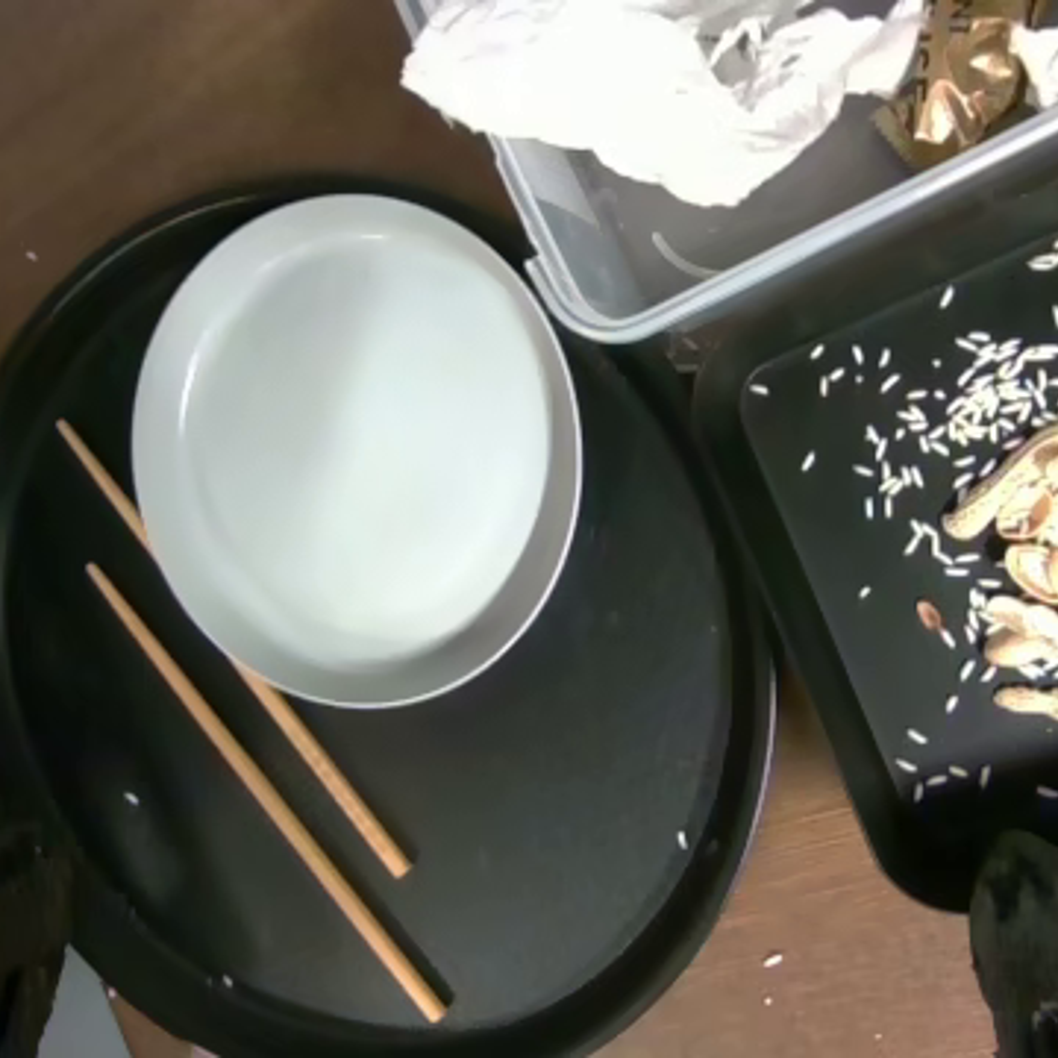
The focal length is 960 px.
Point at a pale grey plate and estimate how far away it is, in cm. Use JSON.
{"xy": [354, 442], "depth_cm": 36.8}
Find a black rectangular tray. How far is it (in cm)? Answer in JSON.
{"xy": [818, 442], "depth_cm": 31.3}
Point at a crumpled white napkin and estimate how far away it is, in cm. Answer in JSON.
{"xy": [645, 72], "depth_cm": 24.5}
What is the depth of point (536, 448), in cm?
34.3
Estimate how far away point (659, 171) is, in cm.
26.9
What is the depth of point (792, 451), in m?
0.316
